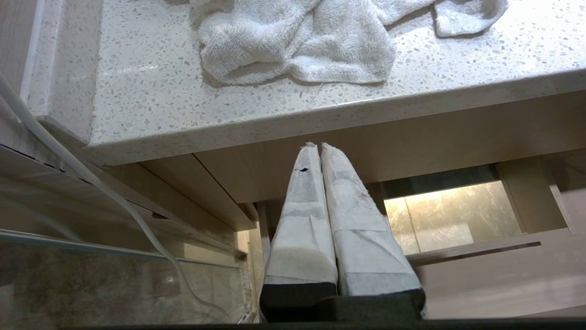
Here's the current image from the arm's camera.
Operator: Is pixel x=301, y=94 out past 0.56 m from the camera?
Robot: no
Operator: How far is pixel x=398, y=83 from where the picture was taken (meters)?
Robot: 0.228
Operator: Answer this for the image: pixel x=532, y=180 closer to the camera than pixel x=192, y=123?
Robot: no
